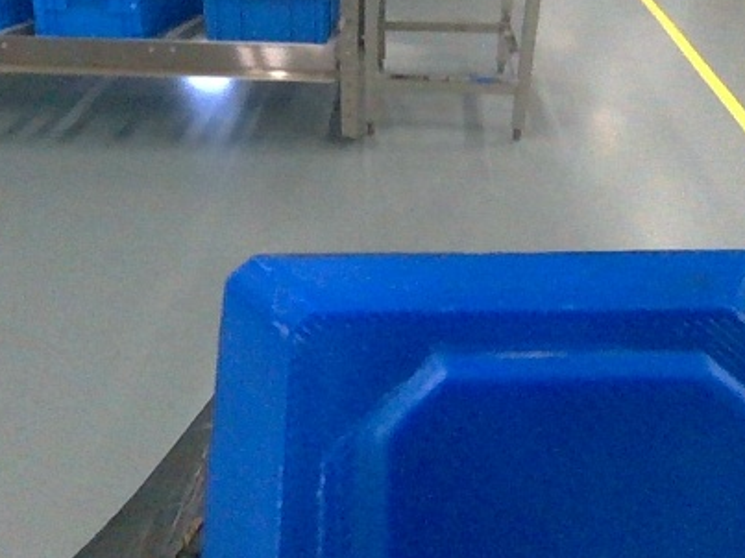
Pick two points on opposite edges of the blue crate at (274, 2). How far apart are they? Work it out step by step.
Actual size ≈ 36.0 cm
Endpoints: (203, 0), (336, 4)
Apparent size = √((336 − 203)² + (4 − 0)²) = 133 px
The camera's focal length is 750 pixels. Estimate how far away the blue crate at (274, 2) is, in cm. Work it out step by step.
Depth = focal length × actual size / apparent size = 750 × 36.0 / 133 = 203.0 cm
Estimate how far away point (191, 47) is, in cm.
205.3
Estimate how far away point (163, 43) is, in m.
2.048
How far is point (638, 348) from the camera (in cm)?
6.3
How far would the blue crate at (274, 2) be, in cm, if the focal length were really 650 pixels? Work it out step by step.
Depth = focal length × actual size / apparent size = 650 × 36.0 / 133 = 175.9 cm
